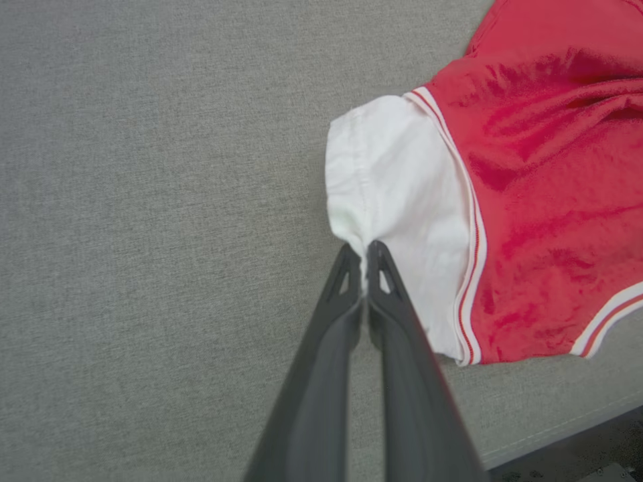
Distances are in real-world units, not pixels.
<question>What is the Euclidean distance between the spot at column 525, row 264 and the spot at column 250, row 361?</question>
<answer>17.7 centimetres</answer>
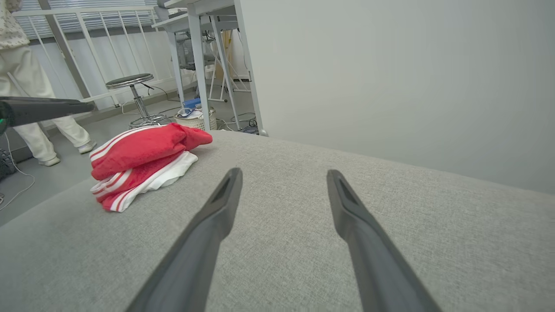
<question>What is the Euclidean distance between the spot at column 339, row 181 and the spot at column 300, row 247?</question>
<answer>12.3 centimetres</answer>
